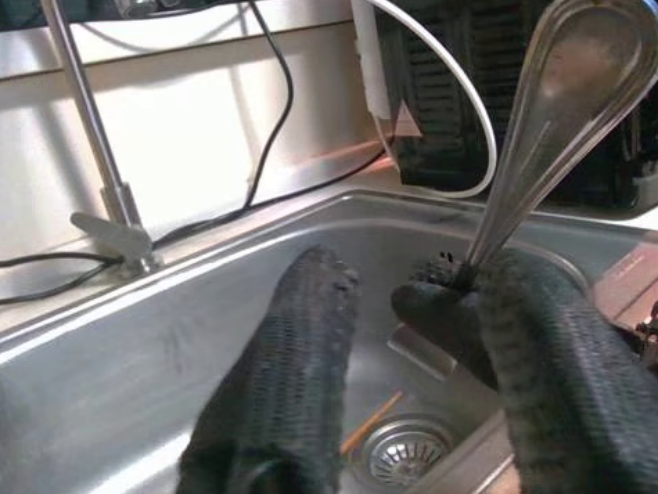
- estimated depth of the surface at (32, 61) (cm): 49.3
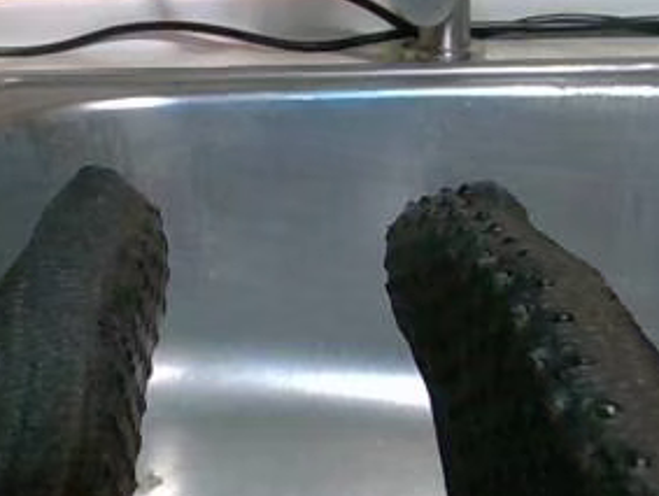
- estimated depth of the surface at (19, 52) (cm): 54.4
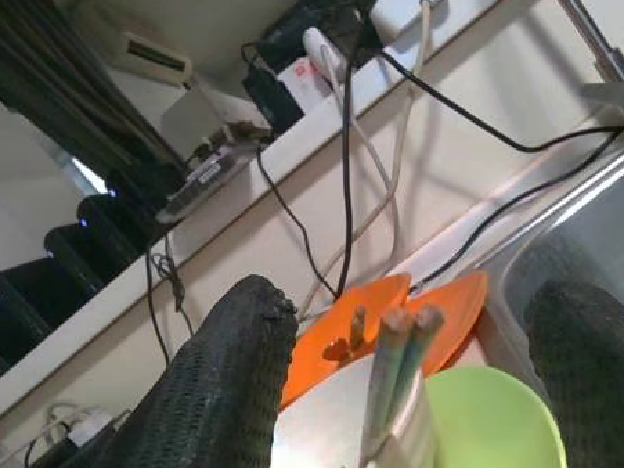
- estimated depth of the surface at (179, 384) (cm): 7.2
